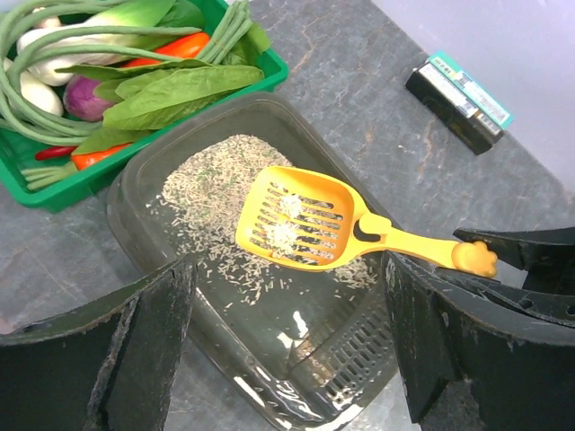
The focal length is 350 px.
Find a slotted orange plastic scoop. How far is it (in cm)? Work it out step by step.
Position in the image: (300, 215)
Edge pixels: (245, 203), (494, 274)
Size in pixels = sqrt((494 - 245)^2 + (274 - 203)^2) = 259 px
Real size ≈ 24.2 cm
Distance from the camera = focal length * real size / size in pixels = 350 * 24.2 / 259 = 32.7 cm
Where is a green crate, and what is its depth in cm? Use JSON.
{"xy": [19, 150], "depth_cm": 40.4}
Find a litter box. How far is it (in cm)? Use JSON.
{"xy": [312, 381], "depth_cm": 33.6}
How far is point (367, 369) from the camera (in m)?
0.353
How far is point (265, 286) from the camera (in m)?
0.431
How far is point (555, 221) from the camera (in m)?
0.608
